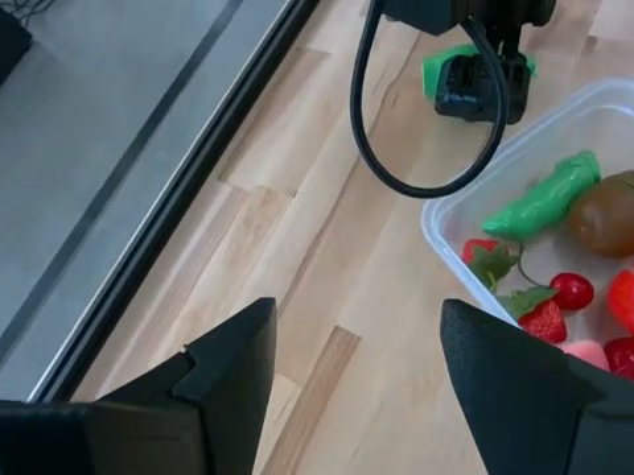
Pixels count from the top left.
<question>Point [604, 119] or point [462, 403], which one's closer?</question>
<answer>point [462, 403]</answer>
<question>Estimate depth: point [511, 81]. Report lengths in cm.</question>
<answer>around 26.7 centimetres</answer>
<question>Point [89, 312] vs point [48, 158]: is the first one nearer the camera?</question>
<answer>yes</answer>
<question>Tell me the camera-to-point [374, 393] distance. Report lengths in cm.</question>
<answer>around 30.1 centimetres</answer>
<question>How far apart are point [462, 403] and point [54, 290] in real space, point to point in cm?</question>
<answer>around 197.6 centimetres</answer>
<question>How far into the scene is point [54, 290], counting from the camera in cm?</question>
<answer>around 172.8 centimetres</answer>
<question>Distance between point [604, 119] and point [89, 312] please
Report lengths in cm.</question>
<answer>around 46.4 centimetres</answer>
